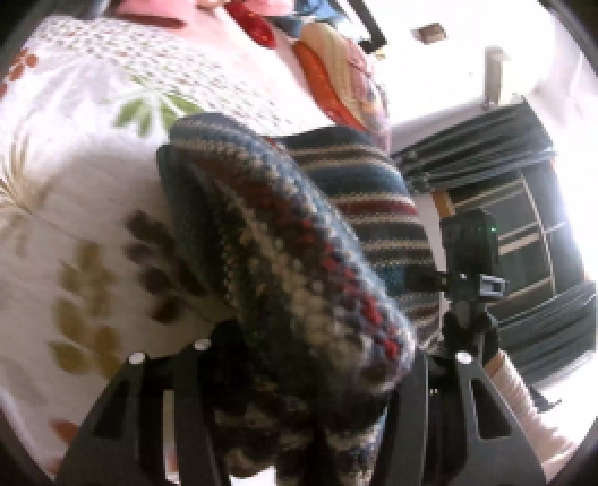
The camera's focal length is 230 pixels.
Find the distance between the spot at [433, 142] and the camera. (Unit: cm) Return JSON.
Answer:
{"answer_cm": 229.4}
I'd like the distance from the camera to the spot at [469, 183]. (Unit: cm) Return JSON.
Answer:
{"answer_cm": 205.8}
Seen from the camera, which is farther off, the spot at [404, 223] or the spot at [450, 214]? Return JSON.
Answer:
{"answer": "spot at [450, 214]"}
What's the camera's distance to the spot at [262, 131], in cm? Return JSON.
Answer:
{"answer_cm": 33.7}
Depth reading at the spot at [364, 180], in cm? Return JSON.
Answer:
{"answer_cm": 18.8}
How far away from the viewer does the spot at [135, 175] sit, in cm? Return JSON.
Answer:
{"answer_cm": 14.7}
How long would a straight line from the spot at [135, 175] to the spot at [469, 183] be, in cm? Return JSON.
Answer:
{"answer_cm": 292.1}
